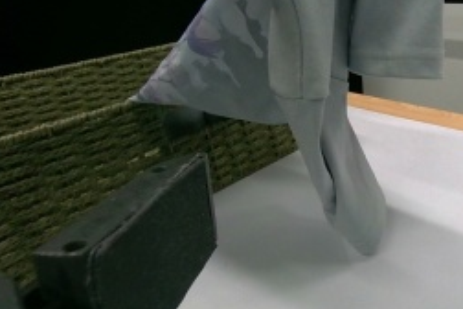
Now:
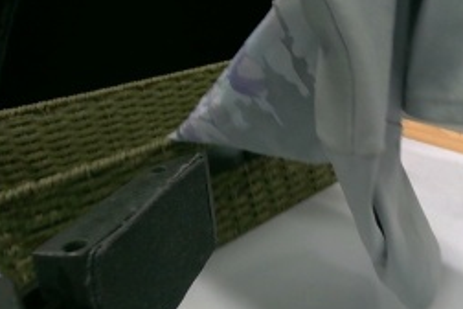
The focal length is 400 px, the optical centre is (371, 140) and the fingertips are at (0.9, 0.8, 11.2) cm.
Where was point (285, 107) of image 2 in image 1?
[241, 68]
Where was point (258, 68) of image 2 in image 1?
[214, 30]
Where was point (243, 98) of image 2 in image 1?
[201, 59]
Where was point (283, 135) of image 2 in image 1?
[241, 95]
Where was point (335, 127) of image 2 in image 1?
[285, 76]
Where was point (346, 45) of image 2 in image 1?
[293, 0]
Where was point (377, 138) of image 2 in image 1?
[323, 84]
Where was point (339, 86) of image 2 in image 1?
[288, 39]
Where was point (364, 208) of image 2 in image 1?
[314, 150]
